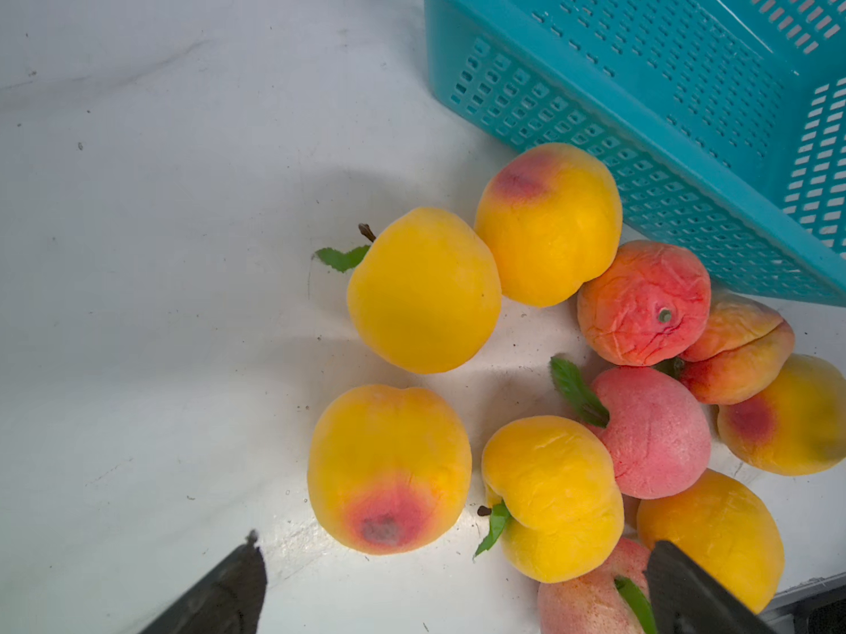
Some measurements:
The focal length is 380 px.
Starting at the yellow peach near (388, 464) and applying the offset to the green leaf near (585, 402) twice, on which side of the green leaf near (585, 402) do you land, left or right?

right

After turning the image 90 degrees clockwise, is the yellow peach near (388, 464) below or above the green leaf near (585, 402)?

above

